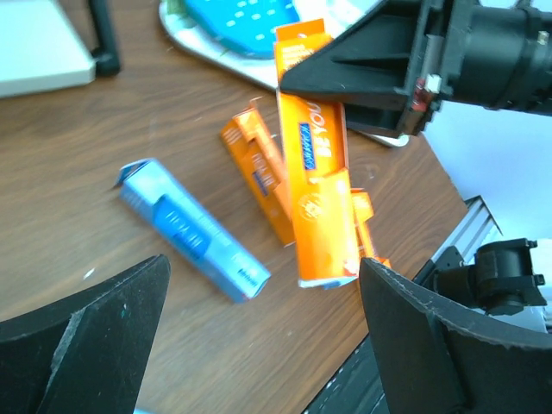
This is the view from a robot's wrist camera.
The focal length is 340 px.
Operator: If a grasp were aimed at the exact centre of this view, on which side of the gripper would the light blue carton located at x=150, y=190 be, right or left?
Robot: left
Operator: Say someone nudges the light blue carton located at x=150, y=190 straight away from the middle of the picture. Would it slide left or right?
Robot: left
